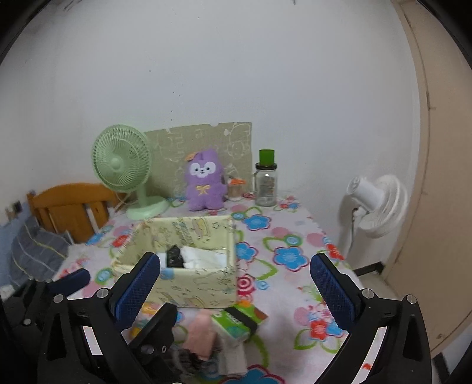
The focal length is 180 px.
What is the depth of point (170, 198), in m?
0.720
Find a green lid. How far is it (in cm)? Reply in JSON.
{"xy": [266, 155], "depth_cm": 55.4}
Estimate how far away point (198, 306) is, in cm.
25.6
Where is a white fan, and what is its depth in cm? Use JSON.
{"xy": [382, 199], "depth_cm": 55.5}
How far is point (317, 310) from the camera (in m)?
0.241
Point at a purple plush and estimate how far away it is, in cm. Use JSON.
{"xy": [205, 190], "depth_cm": 58.8}
